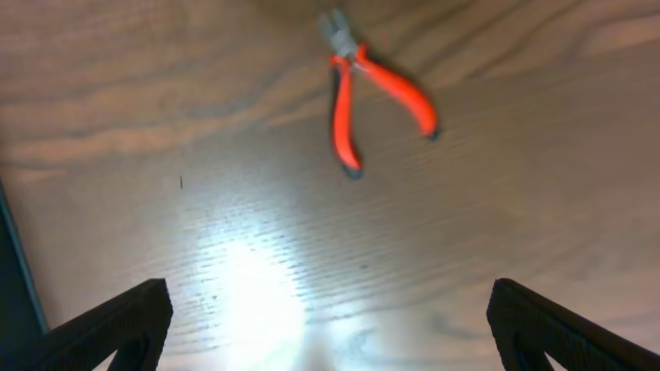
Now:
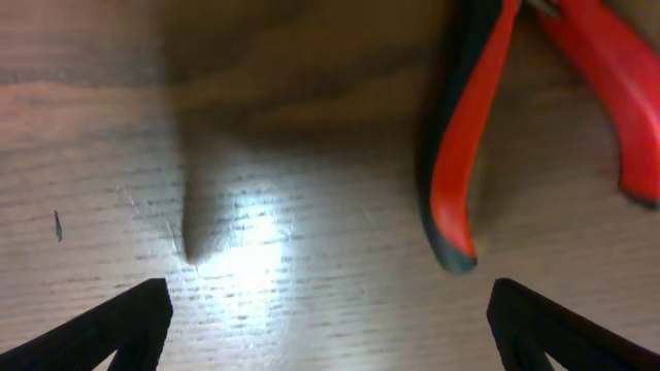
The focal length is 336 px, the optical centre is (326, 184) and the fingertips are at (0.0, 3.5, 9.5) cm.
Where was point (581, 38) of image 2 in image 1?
[375, 77]
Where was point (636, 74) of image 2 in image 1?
[399, 88]
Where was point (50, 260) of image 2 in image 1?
[176, 199]
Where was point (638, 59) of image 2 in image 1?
[397, 82]
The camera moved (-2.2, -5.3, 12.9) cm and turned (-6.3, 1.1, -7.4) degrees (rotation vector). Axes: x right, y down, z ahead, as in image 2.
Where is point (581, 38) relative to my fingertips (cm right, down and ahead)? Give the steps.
In image 1: (375, 77)
Lens distortion: small
With the camera's turn undone = (375, 77) rotated by (6.3, -1.1, 7.4) degrees = (387, 42)
Disparity in x = 387 - 581 = -194 px
Pixels from centre = 387 - 326 = 61 px
Depth = (focal length · move right - pixels from centre · move ahead) / disparity = (336 · (-2.2) - 61 · 12.9) / (-194) = (-739.2 - 786.9) / (-194) = -1526.1 / (-194) = 7.9 cm
Right of the camera = (x - centre x) · depth / focal length = (581 - 326) · 7.9 / 336 = 6.0 cm
Down from the camera = (y - centre y) · depth / focal length = (38 - 184) · 7.9 / 336 = -3.4 cm
Offset = (right, down, depth) - fingertips = (6.0, -3.4, 7.9) - (0.0, 3.5, 9.5) = (6.0, -6.9, -1.6) cm
Between the fingers? no
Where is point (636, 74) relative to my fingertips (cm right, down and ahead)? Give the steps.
In image 1: (399, 88)
Lens distortion: small
With the camera's turn undone = (399, 88) rotated by (6.3, -1.1, 7.4) degrees = (409, 58)
Disparity in x = 409 - 636 = -227 px
Pixels from centre = 409 - 326 = 83 px
Depth = (focal length · move right - pixels from centre · move ahead) / disparity = (336 · (-2.2) - 83 · 12.9) / (-227) = (-739.2 - 1070.7) / (-227) = -1809.9 / (-227) = 8.0 cm
Right of the camera = (x - centre x) · depth / focal length = (636 - 326) · 8.0 / 336 = 7.4 cm
Down from the camera = (y - centre y) · depth / focal length = (74 - 184) · 8.0 / 336 = -2.6 cm
Offset = (right, down, depth) - fingertips = (7.4, -2.6, 8.0) - (0.0, 3.5, 9.5) = (7.4, -6.1, -1.5) cm
Between the fingers? no
